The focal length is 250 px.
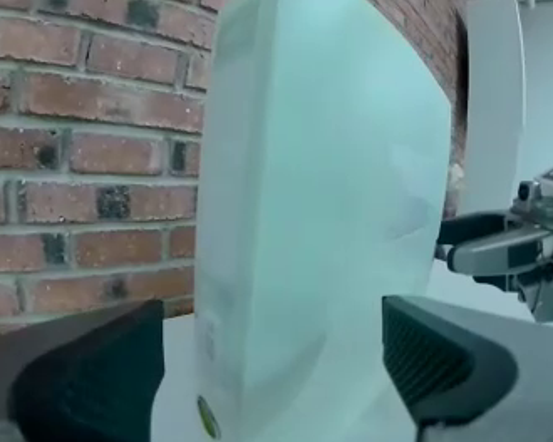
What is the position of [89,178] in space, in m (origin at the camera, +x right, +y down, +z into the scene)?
(-0.213, -0.041, 0.245)

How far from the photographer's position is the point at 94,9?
18.1 cm

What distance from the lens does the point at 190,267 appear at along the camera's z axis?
360 mm

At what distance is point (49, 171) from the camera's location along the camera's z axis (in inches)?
8.48

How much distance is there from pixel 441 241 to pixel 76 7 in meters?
0.499

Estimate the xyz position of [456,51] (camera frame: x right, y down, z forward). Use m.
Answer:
(0.890, -0.781, 0.890)

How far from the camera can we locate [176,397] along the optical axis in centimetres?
23.3

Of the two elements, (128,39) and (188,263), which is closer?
(128,39)

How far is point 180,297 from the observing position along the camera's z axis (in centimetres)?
36.2

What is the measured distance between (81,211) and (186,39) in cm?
25.0

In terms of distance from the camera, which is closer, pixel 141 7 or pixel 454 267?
pixel 454 267

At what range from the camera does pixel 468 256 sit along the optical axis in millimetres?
183

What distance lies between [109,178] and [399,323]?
307 millimetres

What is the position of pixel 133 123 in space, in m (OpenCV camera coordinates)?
(-0.170, -0.110, 0.256)

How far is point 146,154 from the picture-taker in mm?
278

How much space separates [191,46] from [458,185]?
66.1cm

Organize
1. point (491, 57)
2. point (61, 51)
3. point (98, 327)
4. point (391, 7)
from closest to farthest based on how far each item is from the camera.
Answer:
point (98, 327) < point (61, 51) < point (391, 7) < point (491, 57)

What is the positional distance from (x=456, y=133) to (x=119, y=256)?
53.96 inches

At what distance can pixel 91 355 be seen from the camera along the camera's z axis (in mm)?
51

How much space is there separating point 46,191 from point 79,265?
0.097 meters

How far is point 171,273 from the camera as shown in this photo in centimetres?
34.4

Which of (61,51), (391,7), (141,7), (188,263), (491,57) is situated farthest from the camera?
(491,57)

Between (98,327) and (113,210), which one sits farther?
(113,210)
